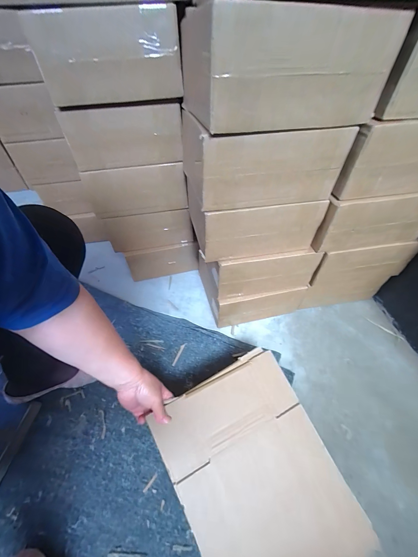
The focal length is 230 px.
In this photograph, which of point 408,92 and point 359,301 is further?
point 359,301

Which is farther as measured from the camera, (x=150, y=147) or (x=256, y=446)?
(x=150, y=147)

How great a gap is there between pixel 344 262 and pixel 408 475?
47.9 cm

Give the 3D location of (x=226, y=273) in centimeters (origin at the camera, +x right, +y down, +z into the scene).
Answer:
(4.0, -1.1, 55.9)

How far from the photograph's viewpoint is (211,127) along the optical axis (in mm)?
351

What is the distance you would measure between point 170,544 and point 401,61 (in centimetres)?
85.0

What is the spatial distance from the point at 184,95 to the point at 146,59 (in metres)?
0.090

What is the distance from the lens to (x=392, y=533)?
0.454m

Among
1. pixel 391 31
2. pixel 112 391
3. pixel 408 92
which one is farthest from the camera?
pixel 112 391

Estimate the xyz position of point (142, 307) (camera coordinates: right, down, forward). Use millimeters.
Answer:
(-221, 96, 759)

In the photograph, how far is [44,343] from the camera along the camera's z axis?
0.315 m

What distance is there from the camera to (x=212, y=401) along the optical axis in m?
0.480

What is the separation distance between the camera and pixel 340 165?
0.429m

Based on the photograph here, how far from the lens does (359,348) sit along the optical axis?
0.680 meters

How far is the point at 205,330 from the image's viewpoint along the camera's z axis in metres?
0.704

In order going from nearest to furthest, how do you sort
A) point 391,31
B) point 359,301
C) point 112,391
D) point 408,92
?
1. point 391,31
2. point 408,92
3. point 112,391
4. point 359,301

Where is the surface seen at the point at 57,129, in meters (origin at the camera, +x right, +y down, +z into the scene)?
(-0.451, -0.441, 0.684)

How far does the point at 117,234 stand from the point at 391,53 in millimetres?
661

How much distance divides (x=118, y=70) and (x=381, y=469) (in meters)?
0.984

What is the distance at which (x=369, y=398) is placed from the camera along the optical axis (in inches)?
23.60

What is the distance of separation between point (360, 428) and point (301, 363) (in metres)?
0.184

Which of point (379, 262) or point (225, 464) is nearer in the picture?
point (225, 464)

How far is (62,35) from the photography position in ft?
1.405
